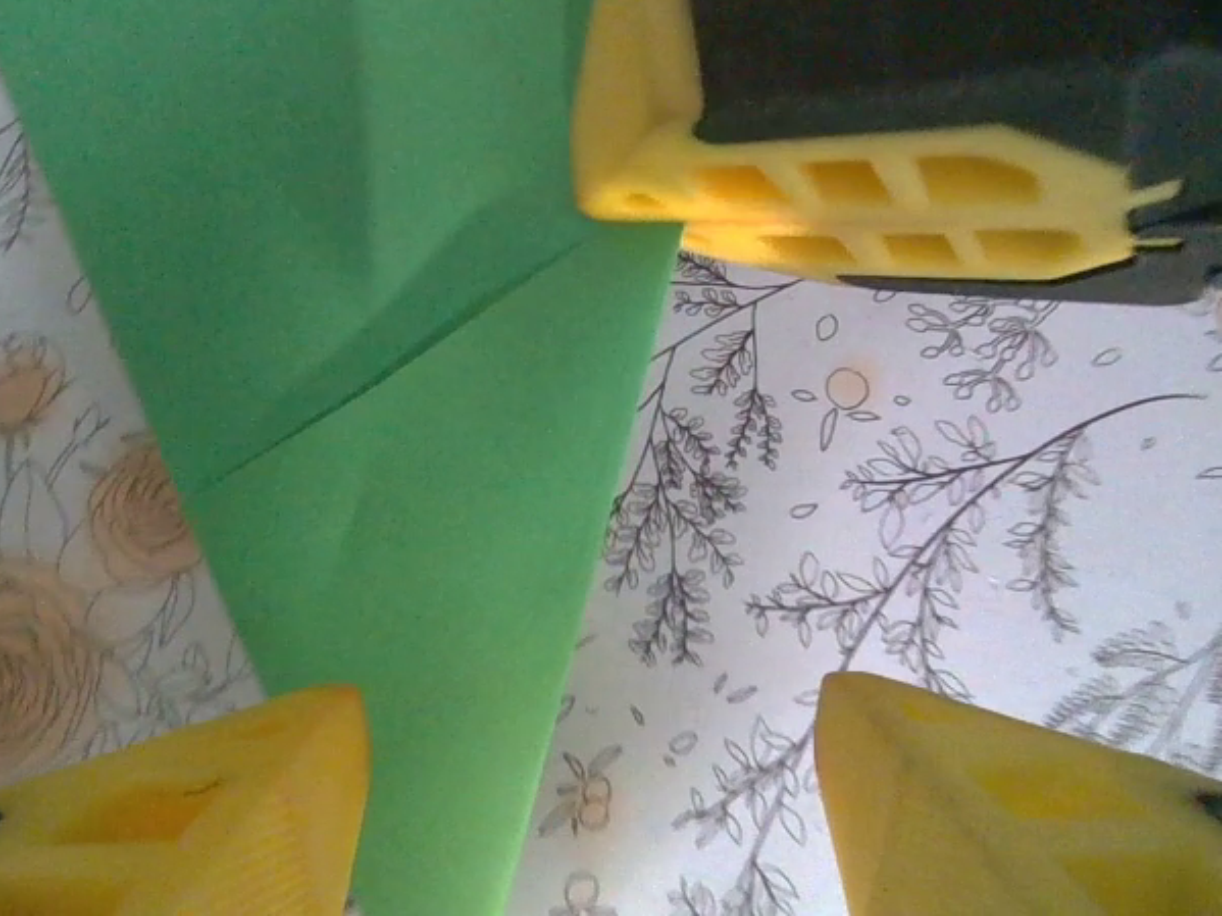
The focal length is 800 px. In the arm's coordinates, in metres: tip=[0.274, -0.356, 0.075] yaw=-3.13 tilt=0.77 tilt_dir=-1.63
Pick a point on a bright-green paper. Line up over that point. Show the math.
Bright-green paper: pixel (368, 404)
Spot straight below the gripper: (570, 706)
Gap right in the picture ≈ -0.031 m
Gap up in the picture ≈ 0.044 m
Picture right, in the arm's axes = (cos(yaw), sin(yaw)) = (cos(-3.13), sin(-3.13)) = (-1.000, -0.012)
Picture up, in the arm's axes = (-sin(yaw), cos(yaw)) = (0.012, -1.000)
Move = gap right × picture right + gap up × picture up = -0.031 × (-1.000, -0.012) + 0.044 × (0.012, -1.000) = (0.032, -0.044) m
New position = tip + move = (0.274, -0.356) + (0.032, -0.044) = (0.306, -0.400) m
Length of the move = √(0.032² + (-0.044)²) = 0.054 m
Lined up before the move (within 0.02 m)? 0.054 ≥ 0.02, so no
